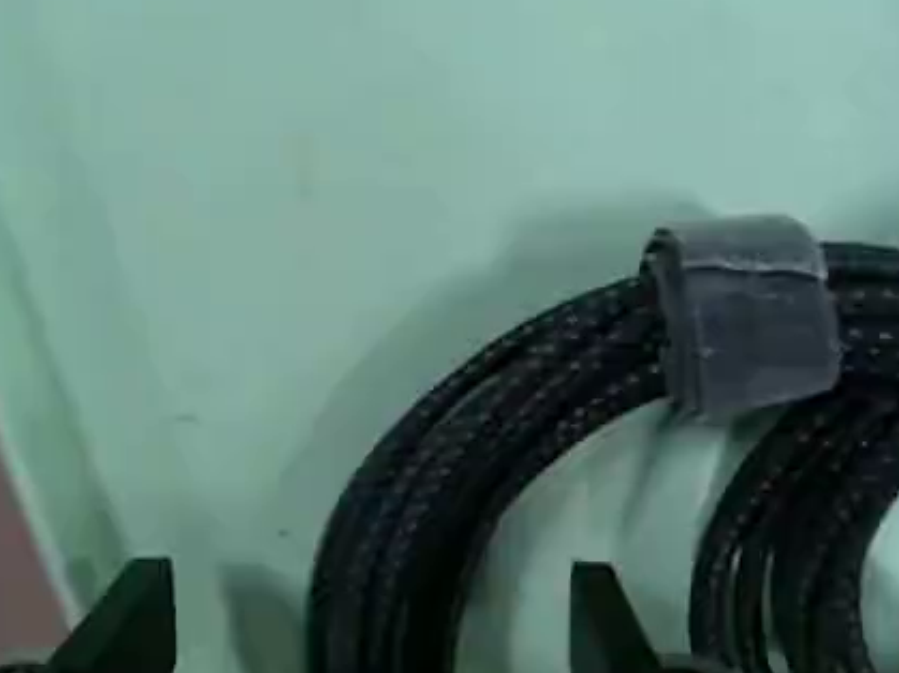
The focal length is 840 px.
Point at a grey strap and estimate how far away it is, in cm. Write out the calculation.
Position in the image: (741, 316)
Endpoints: (730, 220), (761, 408)
Size in pixels = sqrt((761 - 730)^2 + (408 - 220)^2) = 191 px
Actual size: about 2.9 cm
Depth = focal length * actual size / size in pixels = 840 * 2.9 / 191 = 12.8 cm
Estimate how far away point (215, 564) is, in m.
0.168
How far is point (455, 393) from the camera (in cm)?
14.4
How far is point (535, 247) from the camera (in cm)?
15.1
